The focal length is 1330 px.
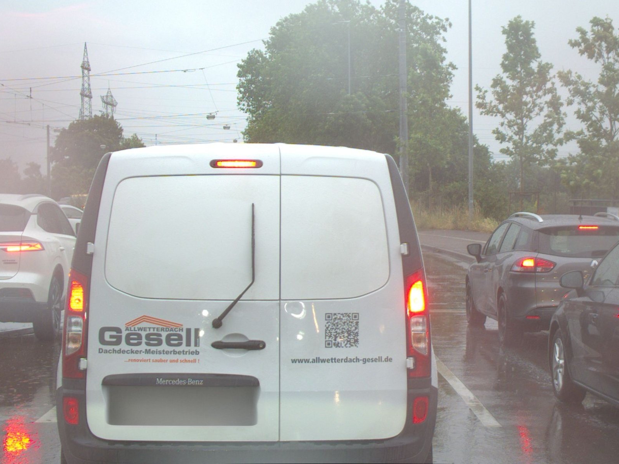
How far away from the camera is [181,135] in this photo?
5.78 m

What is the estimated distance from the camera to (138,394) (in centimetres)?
575

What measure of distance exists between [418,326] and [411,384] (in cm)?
26

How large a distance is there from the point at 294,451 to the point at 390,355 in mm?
589

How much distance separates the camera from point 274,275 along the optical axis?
18.9 ft

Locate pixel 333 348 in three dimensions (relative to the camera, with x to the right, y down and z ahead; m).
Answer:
(0.11, 0.50, 5.76)

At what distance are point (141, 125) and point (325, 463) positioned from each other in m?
1.68

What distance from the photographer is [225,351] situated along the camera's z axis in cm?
578

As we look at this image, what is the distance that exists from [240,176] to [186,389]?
45.5 inches

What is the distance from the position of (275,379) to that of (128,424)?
67 cm

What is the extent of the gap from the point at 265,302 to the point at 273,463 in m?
0.69

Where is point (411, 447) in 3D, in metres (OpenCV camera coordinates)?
(0.44, 0.92, 5.73)

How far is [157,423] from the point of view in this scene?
18.8 ft

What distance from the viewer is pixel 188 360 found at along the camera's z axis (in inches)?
227

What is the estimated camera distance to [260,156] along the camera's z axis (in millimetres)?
5874

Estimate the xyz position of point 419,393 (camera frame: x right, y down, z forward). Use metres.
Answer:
(0.48, 0.70, 5.81)

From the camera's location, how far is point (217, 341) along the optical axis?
5775 millimetres

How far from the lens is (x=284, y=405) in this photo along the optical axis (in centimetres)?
574
